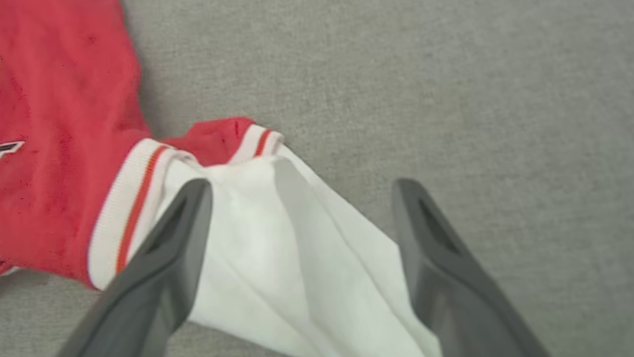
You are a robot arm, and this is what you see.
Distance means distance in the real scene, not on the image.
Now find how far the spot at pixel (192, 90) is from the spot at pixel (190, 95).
~3 mm
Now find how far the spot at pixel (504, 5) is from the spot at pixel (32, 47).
~254 mm
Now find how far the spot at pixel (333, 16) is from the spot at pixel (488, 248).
~144 mm
